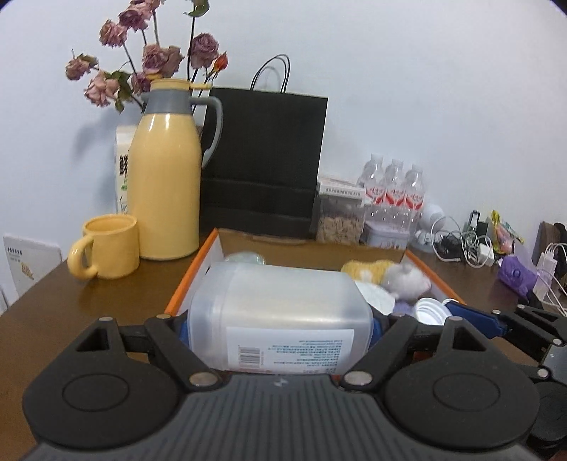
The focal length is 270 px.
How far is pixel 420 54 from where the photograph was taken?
54.0 cm

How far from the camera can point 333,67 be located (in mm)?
560

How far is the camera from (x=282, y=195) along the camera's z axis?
21.77 inches

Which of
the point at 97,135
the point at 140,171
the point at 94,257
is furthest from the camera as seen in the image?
the point at 97,135

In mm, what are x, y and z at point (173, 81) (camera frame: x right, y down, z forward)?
(-180, -257, 356)

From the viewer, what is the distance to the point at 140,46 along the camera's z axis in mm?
503

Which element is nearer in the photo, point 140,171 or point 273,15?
point 140,171

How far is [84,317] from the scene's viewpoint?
0.831 ft

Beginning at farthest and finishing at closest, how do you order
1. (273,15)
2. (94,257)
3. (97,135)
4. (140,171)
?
(97,135)
(273,15)
(140,171)
(94,257)

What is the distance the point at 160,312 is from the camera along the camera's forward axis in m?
0.300

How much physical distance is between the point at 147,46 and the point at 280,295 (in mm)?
503

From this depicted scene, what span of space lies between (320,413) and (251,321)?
5.6 cm

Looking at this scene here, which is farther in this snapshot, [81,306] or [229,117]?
[229,117]

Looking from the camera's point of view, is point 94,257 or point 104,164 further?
point 104,164

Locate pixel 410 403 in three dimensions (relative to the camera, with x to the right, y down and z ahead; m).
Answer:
(0.029, 0.038, 0.046)

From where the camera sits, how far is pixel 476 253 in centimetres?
64.3

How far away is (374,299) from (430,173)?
1.789ft

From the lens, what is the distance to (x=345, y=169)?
0.653 meters

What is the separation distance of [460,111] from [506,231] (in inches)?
17.05

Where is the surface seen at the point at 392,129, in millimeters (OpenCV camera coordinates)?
(292, -283, 618)

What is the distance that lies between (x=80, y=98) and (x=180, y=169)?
54.4 cm

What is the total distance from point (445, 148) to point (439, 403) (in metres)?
0.794

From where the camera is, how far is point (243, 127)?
20.21 inches
